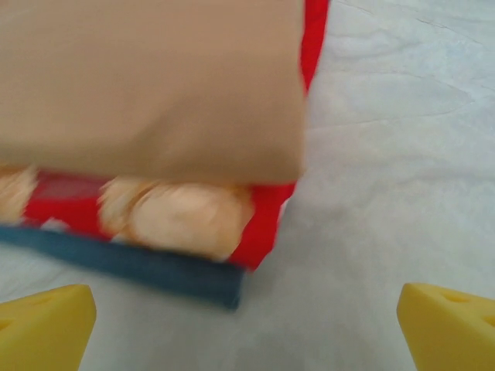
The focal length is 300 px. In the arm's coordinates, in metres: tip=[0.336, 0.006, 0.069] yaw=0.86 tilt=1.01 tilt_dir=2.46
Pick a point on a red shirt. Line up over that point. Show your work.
Red shirt: at (270, 216)
Where the gripper would land: (250, 324)
Gap right in the image ~ 0.009 m
Gap up in the image ~ 0.031 m
Image right, in the arm's axes = (cos(yaw), sin(yaw)) = (cos(0.86), sin(0.86)) = (0.652, 0.758)
Image up, in the arm's axes = (-sin(yaw), cos(yaw)) = (-0.758, 0.652)
Move = gap right * image right + gap up * image up = 0.009 * (0.652, 0.758) + 0.031 * (-0.758, 0.652) = (-0.018, 0.027) m
Target = tip + move = (0.336, 0.006) + (-0.018, 0.027) = (0.318, 0.033) m
Length of the move = sqrt((-0.018)**2 + 0.027**2) = 0.032 m
Already lined up (within 0.02 m)? 0.032 >= 0.02, so no
